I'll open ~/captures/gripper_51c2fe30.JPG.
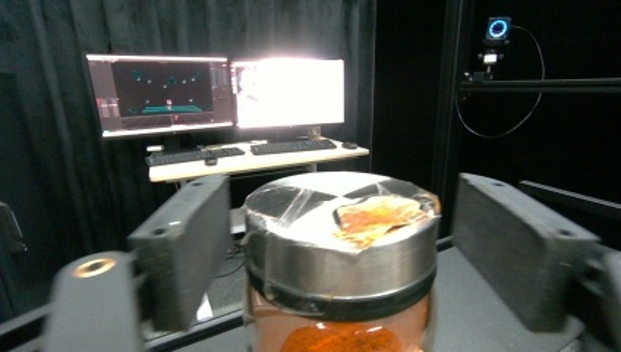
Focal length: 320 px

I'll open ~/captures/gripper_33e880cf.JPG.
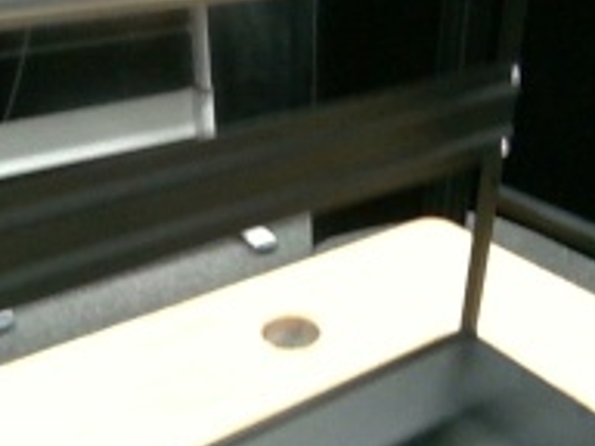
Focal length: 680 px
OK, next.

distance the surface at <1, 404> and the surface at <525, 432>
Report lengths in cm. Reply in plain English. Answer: It comes to 30 cm.
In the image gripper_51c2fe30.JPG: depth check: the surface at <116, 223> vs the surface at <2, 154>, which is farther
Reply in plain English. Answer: The surface at <116, 223> is further.
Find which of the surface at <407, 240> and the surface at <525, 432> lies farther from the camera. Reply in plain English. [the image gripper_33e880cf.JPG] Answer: The surface at <407, 240>.
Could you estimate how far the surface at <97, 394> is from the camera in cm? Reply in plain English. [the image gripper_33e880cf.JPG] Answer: Close to 40 cm.
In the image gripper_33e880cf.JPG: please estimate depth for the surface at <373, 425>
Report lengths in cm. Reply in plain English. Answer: About 38 cm.
